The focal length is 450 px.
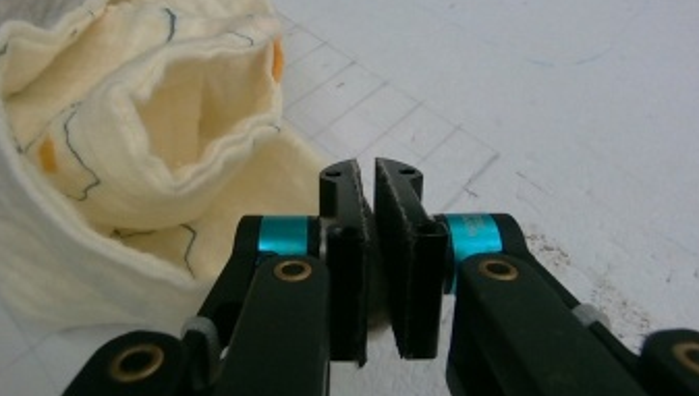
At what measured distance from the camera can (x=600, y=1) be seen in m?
0.254

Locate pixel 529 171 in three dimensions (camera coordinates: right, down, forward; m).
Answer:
(0.071, -0.011, 0.183)

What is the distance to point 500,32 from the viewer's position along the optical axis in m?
0.233

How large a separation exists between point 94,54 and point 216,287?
0.115m

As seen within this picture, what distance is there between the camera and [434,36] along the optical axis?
8.99 inches

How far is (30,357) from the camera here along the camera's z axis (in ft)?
0.428

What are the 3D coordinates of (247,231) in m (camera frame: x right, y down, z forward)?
(-0.020, 0.006, 0.086)

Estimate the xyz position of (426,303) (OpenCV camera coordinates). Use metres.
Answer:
(0.014, 0.019, 0.082)

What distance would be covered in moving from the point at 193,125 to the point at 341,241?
83 mm

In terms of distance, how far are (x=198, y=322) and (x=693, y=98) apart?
241 millimetres

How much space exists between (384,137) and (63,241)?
12.4 cm

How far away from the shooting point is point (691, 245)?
169mm

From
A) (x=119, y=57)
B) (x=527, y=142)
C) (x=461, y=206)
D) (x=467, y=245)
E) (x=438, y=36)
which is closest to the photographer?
(x=467, y=245)

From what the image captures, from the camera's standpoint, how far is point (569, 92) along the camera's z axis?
0.210 m

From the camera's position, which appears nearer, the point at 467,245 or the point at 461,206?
the point at 467,245

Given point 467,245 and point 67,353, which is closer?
point 467,245

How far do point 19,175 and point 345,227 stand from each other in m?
0.081

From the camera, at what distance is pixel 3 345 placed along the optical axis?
13.2 cm

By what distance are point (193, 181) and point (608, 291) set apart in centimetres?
13.8

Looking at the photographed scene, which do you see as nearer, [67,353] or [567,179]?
[67,353]

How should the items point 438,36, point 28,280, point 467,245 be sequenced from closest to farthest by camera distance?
point 467,245 < point 28,280 < point 438,36

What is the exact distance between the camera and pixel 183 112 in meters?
0.136

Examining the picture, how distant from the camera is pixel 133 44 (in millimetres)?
146
